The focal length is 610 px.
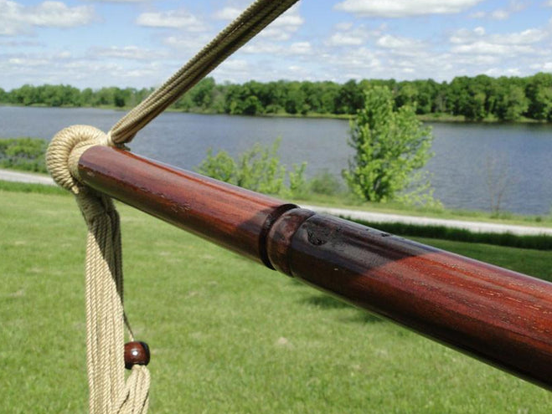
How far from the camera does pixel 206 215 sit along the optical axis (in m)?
0.97

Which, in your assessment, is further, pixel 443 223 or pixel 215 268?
pixel 443 223

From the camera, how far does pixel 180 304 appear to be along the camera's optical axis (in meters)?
6.20

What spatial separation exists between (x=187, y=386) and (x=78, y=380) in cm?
74

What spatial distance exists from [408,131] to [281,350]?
1179 inches

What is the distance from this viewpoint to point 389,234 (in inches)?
30.7

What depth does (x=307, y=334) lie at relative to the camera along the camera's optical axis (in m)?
5.41

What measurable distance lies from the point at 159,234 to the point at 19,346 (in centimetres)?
582

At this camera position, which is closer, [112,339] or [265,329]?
[112,339]

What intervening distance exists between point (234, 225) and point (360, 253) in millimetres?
246

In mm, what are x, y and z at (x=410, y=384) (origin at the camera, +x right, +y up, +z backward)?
(944, -1251, -4250)

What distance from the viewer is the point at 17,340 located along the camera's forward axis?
488cm

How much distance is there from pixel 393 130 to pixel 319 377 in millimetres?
30312

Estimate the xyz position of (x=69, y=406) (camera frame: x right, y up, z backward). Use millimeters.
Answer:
(-1260, -1226, -3764)

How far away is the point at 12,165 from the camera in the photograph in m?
32.9

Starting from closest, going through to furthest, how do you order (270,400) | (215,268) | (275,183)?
(270,400)
(215,268)
(275,183)

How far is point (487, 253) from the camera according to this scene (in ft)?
35.6

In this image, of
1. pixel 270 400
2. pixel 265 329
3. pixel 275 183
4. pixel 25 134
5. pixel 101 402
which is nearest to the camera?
pixel 101 402

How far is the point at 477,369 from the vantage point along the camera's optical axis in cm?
458

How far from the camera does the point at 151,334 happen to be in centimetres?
525

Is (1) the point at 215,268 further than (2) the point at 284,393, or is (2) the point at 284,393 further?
(1) the point at 215,268

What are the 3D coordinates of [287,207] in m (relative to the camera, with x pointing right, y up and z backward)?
(0.02, 0.00, -0.90)

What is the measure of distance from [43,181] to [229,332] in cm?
2231
